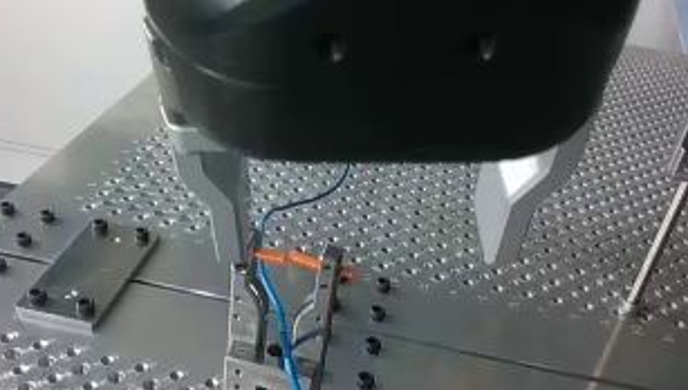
In camera coordinates, the spot at <104, 137> has a depth of 589 millimetres.
Of the two, the metal clip near <243, 323> and the spot at <50, 218>, the farther is the spot at <50, 218>.
The range from the camera to the spot at <171, 270> is 446 millimetres.
